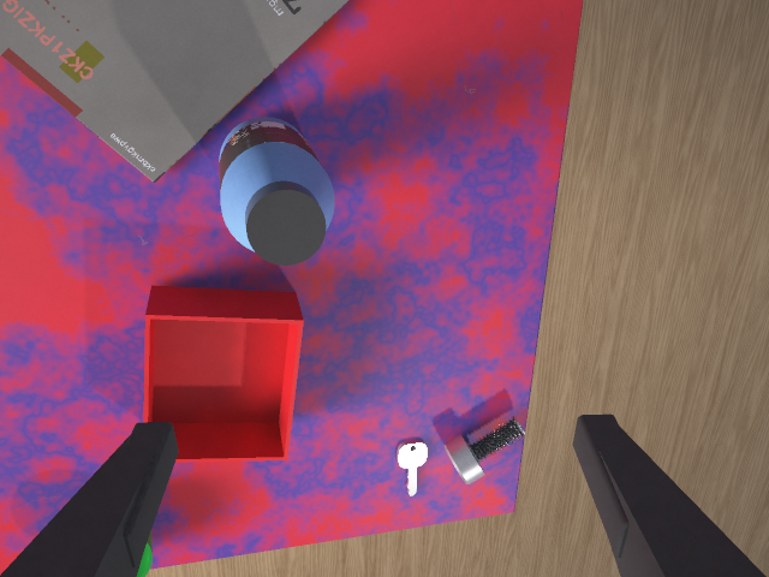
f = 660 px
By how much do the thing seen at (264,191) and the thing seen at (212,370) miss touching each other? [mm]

about 49 mm

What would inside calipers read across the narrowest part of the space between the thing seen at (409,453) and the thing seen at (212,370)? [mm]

about 82 mm

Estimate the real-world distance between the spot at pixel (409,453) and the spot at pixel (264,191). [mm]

about 251 mm

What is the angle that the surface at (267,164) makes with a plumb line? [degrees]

about 27 deg

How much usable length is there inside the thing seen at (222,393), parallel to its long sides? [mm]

about 85 mm

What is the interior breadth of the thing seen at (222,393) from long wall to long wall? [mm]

about 74 mm

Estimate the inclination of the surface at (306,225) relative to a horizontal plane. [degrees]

about 0 deg

